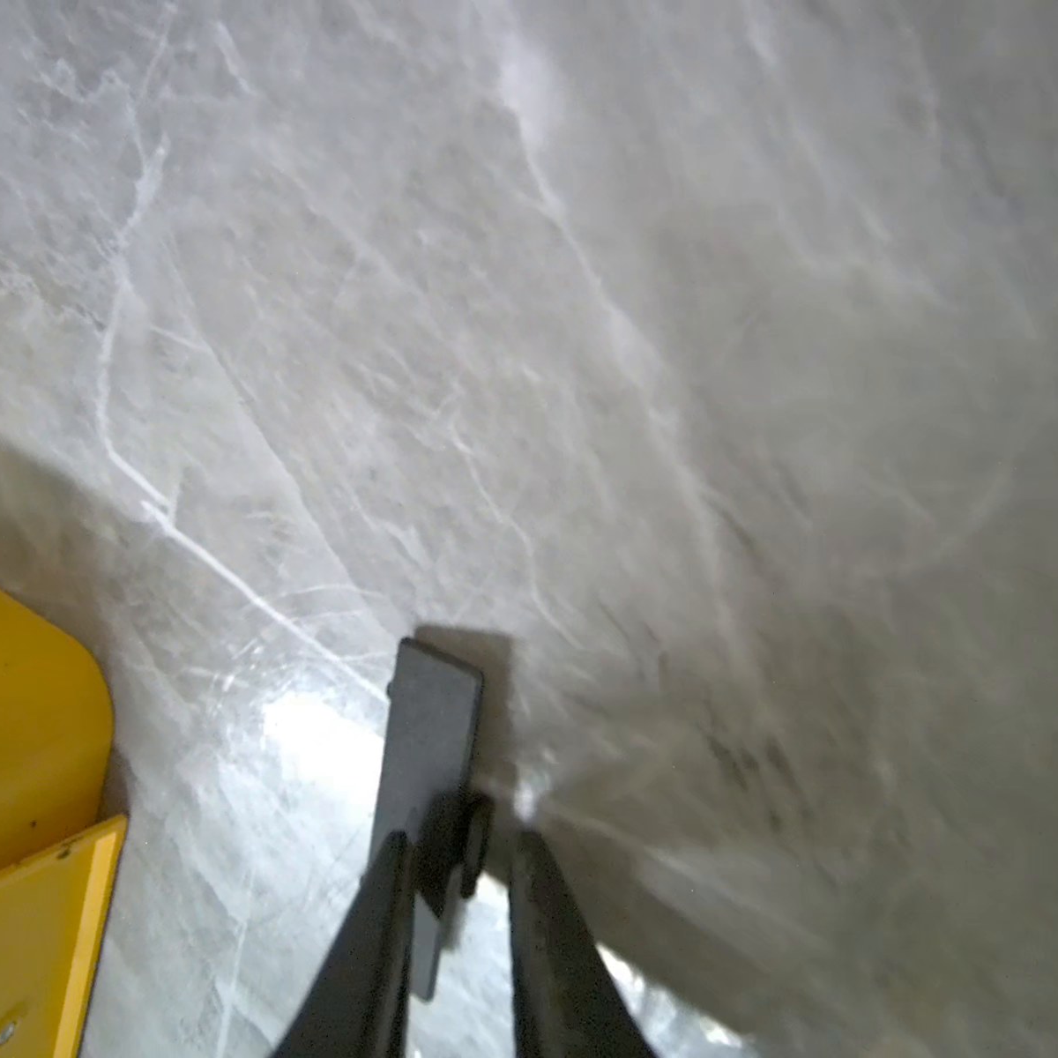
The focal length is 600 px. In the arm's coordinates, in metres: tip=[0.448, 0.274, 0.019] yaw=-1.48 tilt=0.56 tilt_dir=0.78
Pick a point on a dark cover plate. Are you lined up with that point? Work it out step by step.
Dark cover plate: at (432, 724)
Going straight down, the gripper lands at: (461, 863)
Gap right in the picture ≈ -0.006 m
Gap up in the picture ≈ 0.020 m
Picture right, in the arm's axes = (cos(yaw), sin(yaw)) = (cos(-1.48), sin(-1.48)) = (0.091, -0.996)
Picture up, in the arm's axes = (-sin(yaw), cos(yaw)) = (0.996, 0.091)
Move = gap right * picture right + gap up * picture up = -0.006 * (0.091, -0.996) + 0.020 * (0.996, 0.091) = (0.019, 0.008) m
Goal = tip + move = (0.448, 0.274) + (0.019, 0.008) = (0.467, 0.282) m
Distance to move = sqrt(0.019^2 + 0.008^2) = 0.021 m
Lined up (within 0.02 m)? 0.021 >= 0.02, so no
